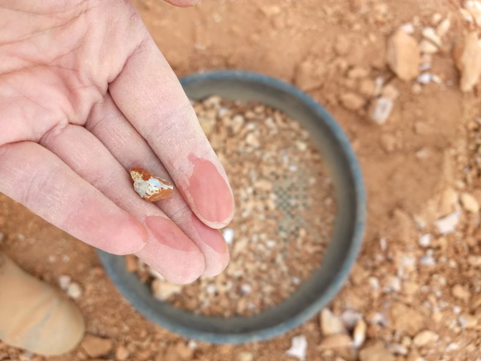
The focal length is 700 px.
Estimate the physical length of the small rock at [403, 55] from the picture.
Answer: 69 millimetres
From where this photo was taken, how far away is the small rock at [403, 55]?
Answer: 942 millimetres
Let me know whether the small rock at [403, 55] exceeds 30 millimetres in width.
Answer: Yes
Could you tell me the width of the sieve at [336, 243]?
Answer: 326 millimetres
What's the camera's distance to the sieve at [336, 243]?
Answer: 906 millimetres
